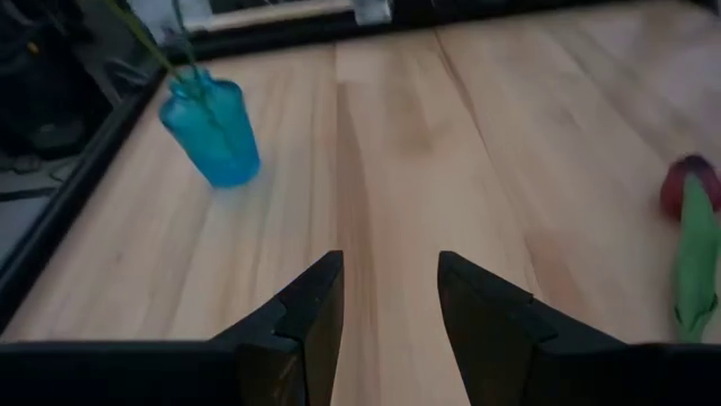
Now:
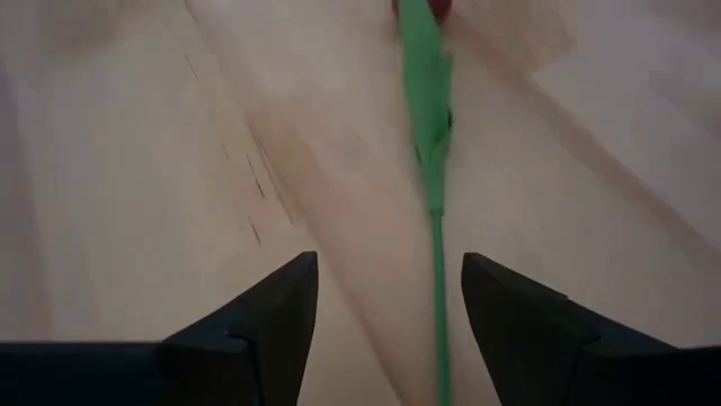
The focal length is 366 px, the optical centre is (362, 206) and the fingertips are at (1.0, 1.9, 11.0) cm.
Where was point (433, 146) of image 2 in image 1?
[697, 316]
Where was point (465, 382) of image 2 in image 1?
out of view
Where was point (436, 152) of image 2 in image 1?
[699, 321]
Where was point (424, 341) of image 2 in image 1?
out of view
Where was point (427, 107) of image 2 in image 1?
[695, 285]
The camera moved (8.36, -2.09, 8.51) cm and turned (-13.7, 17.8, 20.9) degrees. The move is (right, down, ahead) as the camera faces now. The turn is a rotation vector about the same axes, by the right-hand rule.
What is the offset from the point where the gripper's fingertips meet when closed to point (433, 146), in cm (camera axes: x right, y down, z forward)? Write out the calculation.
Same point in image 1: (697, 316)
Lens distortion: small
Without the rotation = (697, 316) rotated by (13.7, -17.8, -20.9) degrees = (529, 132)
Disparity in x = 529 - 433 = 96 px
Pixels from centre = 529 - 362 = 167 px
Depth = (focal length × move right - pixels from centre × move ahead) / disparity = (366 × 8.36 - 167 × 8.51) / 96 = (3059.76 - 1421.17) / 96 = 1638.59 / 96 = 17.1 cm
Right of the camera = (x - centre x) × depth / focal length = (433 - 362) × 17.1 / 366 = 3.3 cm
Down from the camera = (y - centre y) × depth / focal length = (146 - 206) × 17.1 / 366 = -2.8 cm
Offset = (right, down, depth) - fingertips = (3.3, -2.8, 17.1) - (1.0, 1.9, 11.0) = (2.3, -4.7, 6.1) cm
Between the fingers? no
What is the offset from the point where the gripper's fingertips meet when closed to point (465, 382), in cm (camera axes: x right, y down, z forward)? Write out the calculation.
Same point in image 1: out of view, so can't triangulate
Estimated depth ≈ 13.0 cm
Right of the camera = (x - centre x) × depth / focal length = (465 - 362) × 13.0 / 366 = 3.7 cm
Down from the camera = (y - centre y) × depth / focal length = (382 - 206) × 13.0 / 366 = 6.3 cm
Offset = (right, down, depth) - fingertips = (3.7, 6.3, 13.0) - (1.0, 1.9, 11.0) = (2.7, 4.4, 2.0) cm
Between the fingers? no
